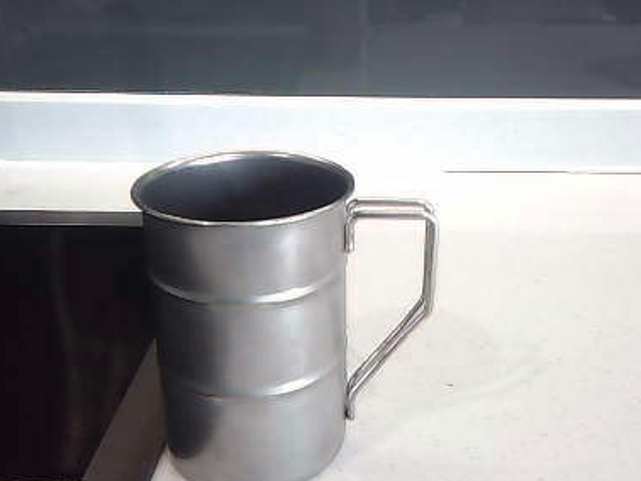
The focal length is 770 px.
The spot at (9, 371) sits 21.0 inches from the camera.
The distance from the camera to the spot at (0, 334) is 20.6 inches.
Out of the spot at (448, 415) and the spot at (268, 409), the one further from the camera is the spot at (448, 415).
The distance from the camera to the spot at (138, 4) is 23.2 inches.
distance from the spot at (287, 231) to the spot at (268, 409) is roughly 2.6 inches
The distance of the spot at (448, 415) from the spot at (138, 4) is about 16.4 inches.
